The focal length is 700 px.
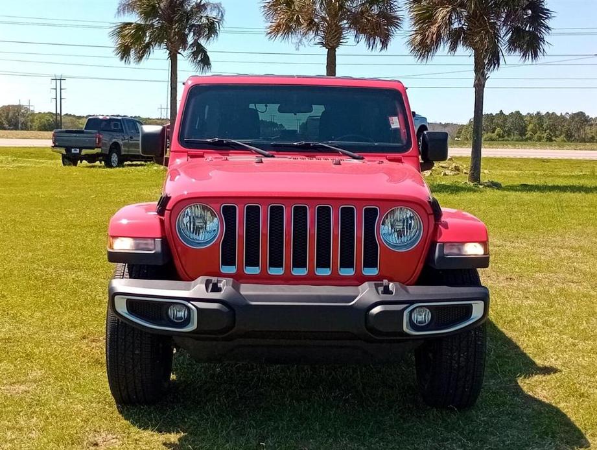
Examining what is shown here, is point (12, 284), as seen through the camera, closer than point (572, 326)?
No

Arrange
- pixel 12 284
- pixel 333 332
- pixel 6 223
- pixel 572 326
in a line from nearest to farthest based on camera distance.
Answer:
1. pixel 333 332
2. pixel 572 326
3. pixel 12 284
4. pixel 6 223

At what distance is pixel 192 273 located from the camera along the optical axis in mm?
3340

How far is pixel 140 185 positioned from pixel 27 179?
3.03m

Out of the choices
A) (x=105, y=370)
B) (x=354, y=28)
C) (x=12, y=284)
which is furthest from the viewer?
(x=354, y=28)

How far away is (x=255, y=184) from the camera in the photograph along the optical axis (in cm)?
335

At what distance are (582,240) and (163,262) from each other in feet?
25.8

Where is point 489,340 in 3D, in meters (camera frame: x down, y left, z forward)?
(0.86, -1.42, 5.18)

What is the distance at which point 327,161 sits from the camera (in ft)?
13.5

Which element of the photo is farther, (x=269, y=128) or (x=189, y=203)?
(x=269, y=128)

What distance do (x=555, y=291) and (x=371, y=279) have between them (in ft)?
13.0

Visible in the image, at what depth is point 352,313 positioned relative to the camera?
3066 mm

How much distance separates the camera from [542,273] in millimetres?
7516

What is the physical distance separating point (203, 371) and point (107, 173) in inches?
672

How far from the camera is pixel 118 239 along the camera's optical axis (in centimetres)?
337

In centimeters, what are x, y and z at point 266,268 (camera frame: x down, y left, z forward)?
(21, 15, 331)

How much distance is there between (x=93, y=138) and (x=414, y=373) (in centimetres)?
2034

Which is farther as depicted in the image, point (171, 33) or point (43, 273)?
point (171, 33)

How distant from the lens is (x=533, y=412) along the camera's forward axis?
3846 mm

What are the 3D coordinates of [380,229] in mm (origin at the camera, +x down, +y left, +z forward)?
(23, -388, 3305)

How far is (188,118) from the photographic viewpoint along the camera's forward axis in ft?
14.8

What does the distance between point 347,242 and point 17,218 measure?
8930 mm

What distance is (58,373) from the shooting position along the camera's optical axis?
4277 mm
